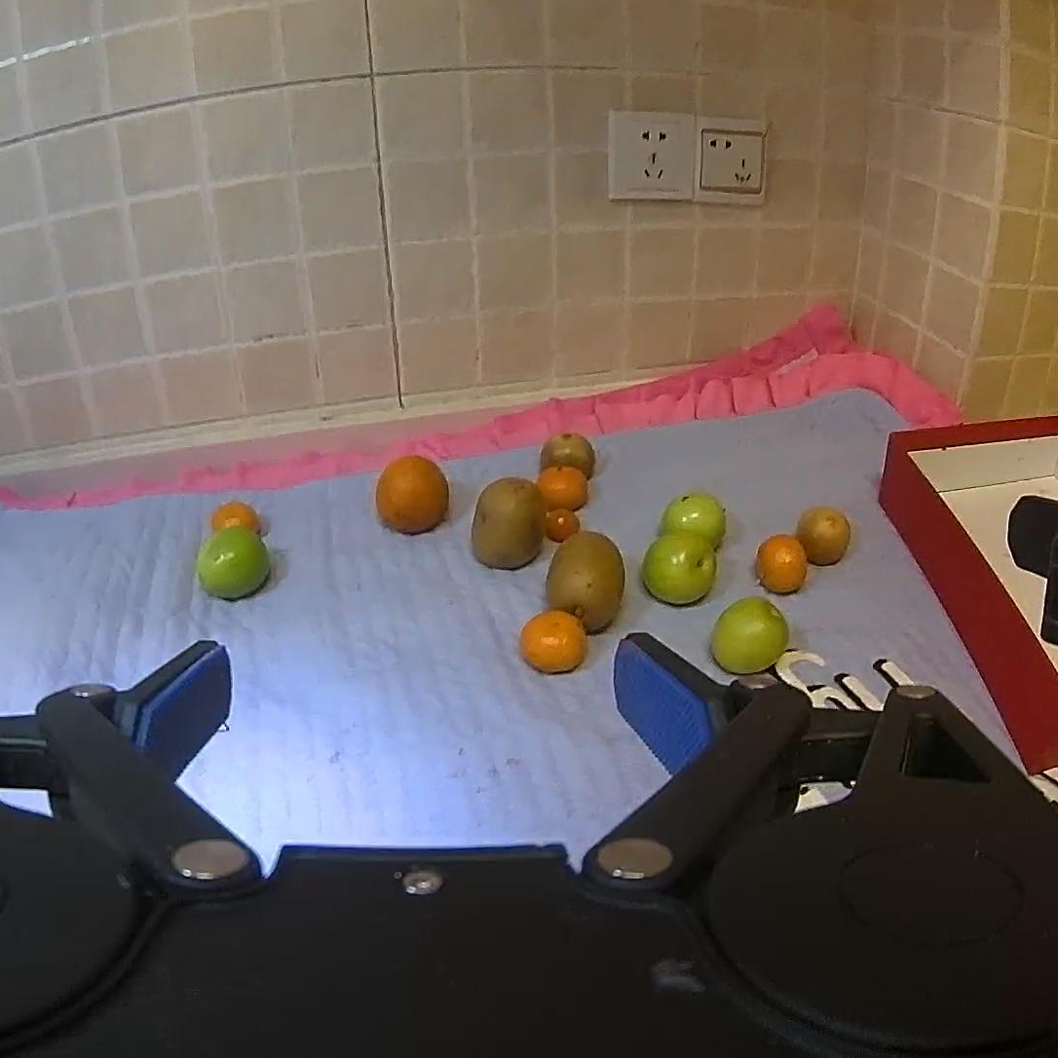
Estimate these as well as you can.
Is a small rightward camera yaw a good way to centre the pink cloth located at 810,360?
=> yes
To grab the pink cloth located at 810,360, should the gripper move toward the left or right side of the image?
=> right
